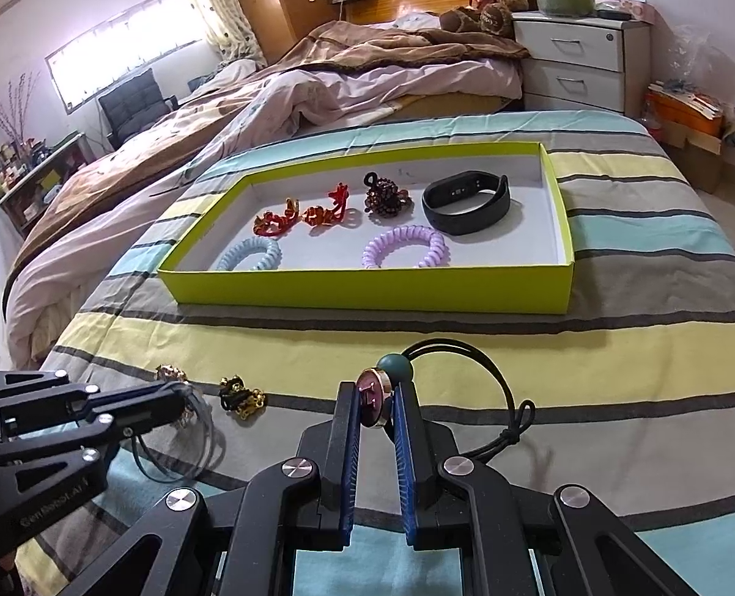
Verify: the spot at pixel (274, 87) has smaller depth from the camera than the spot at pixel (298, 285). Answer: No.
Verify: the spot at pixel (167, 228) has smaller depth from the camera than the spot at pixel (336, 541). Answer: No.
Verify: the spot at pixel (646, 231) has smaller depth from the camera than the spot at pixel (133, 146). Answer: Yes.
Would you say the spot at pixel (387, 465) sits under 10 cm away from the camera? Answer: No.
What's the 3D distance the spot at pixel (298, 285) to the spot at pixel (274, 87)? Answer: 75 cm.
